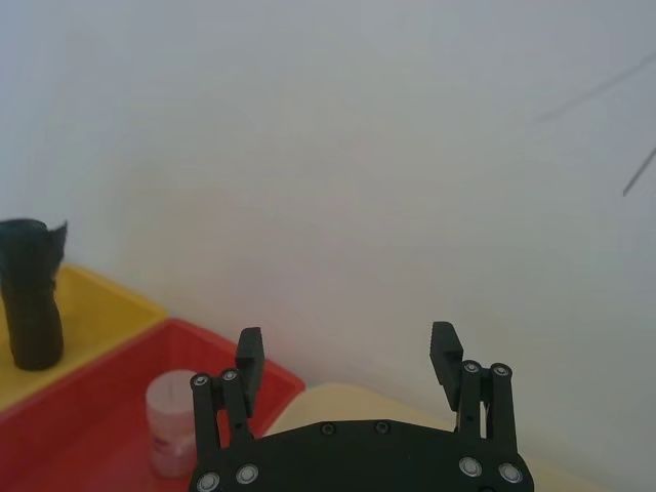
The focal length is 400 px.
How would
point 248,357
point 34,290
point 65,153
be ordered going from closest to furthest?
point 248,357
point 34,290
point 65,153

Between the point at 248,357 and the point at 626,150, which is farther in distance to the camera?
the point at 626,150

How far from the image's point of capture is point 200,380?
0.481ft

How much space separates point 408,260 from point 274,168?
0.161m

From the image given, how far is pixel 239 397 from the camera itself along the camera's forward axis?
139mm

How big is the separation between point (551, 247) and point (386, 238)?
0.138 m

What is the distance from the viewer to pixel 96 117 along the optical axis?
47.6 cm

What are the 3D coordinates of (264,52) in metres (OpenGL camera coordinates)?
(-0.059, 0.175, -0.363)

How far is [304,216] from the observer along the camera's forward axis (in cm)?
41.0

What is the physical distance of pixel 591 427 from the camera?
0.357 meters

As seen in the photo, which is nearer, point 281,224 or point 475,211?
point 475,211

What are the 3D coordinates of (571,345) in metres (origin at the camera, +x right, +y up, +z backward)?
(0.204, -0.084, -0.337)

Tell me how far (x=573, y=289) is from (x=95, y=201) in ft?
1.817

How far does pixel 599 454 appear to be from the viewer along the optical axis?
1.192ft

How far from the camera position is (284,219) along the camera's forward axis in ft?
1.385

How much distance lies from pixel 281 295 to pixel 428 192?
0.209 metres

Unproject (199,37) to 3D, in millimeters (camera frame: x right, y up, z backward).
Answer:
(-127, 203, -388)

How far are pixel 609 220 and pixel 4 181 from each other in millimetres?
754

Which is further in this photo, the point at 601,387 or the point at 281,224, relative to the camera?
the point at 281,224

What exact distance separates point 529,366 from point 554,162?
186mm

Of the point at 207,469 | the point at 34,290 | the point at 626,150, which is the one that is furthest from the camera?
the point at 34,290

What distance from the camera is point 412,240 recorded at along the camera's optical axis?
369 millimetres

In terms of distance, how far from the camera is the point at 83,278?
475mm
